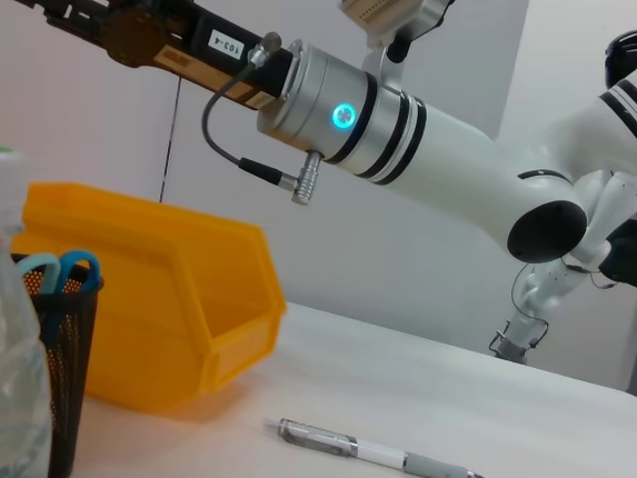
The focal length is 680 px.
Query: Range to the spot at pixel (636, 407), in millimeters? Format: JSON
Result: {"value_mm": 681}
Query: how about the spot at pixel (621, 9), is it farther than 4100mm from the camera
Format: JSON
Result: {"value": false}
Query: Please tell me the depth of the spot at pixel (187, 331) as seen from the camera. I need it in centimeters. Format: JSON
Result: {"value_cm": 41.7}
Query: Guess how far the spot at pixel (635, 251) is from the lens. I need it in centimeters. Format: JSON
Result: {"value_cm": 194.7}
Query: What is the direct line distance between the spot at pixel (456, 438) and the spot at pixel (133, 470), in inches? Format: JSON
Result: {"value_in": 9.7}
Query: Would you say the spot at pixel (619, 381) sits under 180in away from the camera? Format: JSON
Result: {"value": true}
